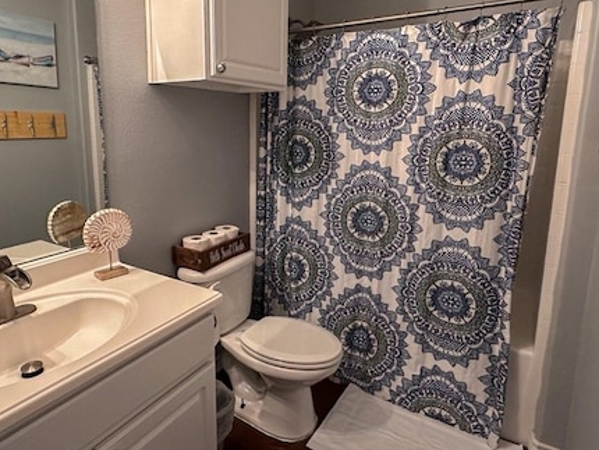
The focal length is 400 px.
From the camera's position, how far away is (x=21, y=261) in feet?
3.77

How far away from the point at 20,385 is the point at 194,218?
1.09m

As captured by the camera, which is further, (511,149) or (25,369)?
(511,149)

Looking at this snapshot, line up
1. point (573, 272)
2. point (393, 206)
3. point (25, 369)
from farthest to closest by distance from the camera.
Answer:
point (393, 206) > point (573, 272) > point (25, 369)

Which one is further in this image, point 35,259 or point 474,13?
point 474,13

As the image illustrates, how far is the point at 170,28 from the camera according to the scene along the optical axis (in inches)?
52.4

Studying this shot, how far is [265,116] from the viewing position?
2.02 metres

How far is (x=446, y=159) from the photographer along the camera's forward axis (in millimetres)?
1719

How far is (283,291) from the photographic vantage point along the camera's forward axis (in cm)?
220

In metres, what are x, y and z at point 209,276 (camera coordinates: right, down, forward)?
(-0.38, 0.21, 1.69)

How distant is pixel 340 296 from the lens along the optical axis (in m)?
2.06

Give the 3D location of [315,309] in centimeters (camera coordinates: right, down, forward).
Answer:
(7, 43, 214)

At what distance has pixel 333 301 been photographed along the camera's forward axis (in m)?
2.09

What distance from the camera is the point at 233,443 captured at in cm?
179

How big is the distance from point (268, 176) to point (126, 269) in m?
0.96

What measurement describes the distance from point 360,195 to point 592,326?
945 millimetres

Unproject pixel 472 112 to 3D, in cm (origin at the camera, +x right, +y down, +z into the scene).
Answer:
(68, -45, 164)

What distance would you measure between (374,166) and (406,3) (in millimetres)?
997

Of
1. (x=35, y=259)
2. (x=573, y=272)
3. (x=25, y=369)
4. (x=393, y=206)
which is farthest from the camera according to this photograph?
(x=393, y=206)

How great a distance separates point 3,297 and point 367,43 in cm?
163

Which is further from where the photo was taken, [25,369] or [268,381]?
[268,381]

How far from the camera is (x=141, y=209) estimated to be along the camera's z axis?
1.52m

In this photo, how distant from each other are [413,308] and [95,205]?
1.41 m
